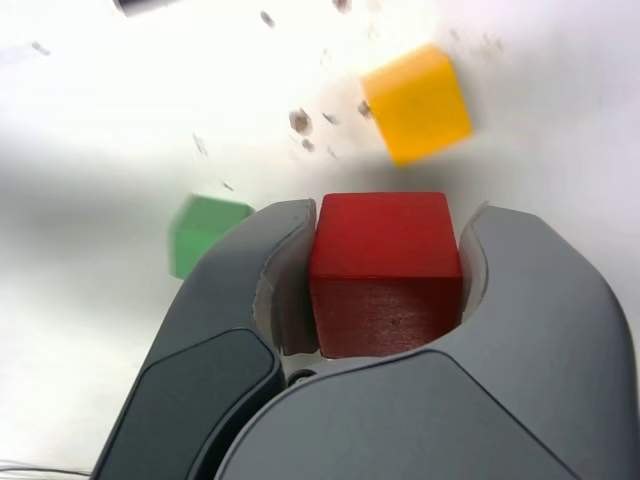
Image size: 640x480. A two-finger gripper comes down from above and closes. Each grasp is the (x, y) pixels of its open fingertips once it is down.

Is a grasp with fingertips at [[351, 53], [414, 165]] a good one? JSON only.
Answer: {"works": true}

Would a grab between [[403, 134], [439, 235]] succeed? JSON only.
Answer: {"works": false, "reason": "finger_hits_object"}

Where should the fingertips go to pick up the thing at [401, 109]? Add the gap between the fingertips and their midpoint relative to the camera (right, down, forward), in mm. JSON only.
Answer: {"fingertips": [[356, 126], [469, 74]], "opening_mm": 63, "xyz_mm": [50, -75, 208]}

